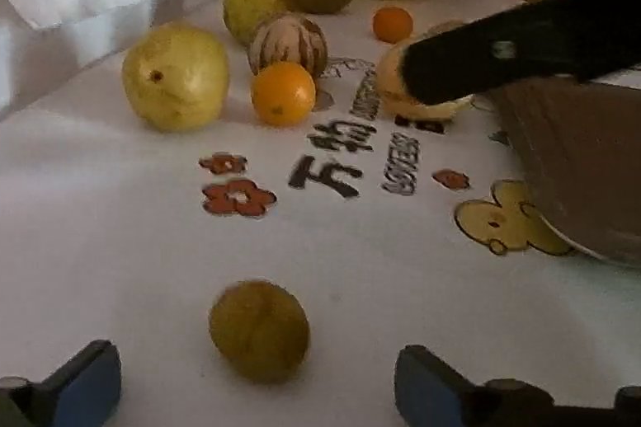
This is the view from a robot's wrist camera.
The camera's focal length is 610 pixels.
<question>Would a student be correct in claiming the camera is closer to the orange at (281,87) than to the small olive-brown round fruit at (258,321)?</question>
<answer>no</answer>
<question>Consider two claims. First: the small olive-brown round fruit at (258,321) is farther from the lens than the orange at (281,87). Second: the orange at (281,87) is farther from the lens than the small olive-brown round fruit at (258,321). Which one is correct, the second claim or the first claim?</question>
<answer>the second claim</answer>
